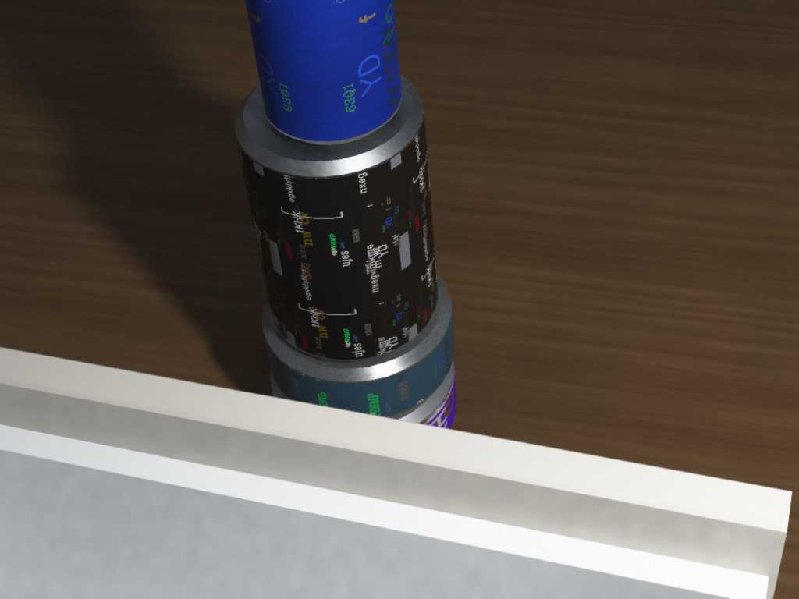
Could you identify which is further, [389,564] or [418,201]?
[418,201]

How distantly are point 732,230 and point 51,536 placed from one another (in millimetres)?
444

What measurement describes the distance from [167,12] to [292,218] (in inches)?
17.08

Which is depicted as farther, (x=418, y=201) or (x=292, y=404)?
(x=418, y=201)

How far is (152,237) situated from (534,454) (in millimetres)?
465

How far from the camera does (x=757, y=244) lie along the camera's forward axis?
727mm

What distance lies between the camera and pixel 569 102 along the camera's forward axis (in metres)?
0.823

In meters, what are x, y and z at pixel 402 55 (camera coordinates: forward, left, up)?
(0.869, -0.002, 0.152)

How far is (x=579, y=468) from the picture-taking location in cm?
33.5

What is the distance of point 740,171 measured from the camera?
768mm

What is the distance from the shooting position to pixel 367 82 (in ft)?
1.654

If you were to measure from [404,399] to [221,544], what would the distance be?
234mm

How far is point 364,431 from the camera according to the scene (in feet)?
1.141

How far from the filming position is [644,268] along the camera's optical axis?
2.363 ft

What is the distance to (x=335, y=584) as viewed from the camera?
0.377m

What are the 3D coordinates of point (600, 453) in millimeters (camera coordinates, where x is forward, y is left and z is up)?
(638, -92, -71)

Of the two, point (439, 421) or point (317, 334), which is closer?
point (317, 334)
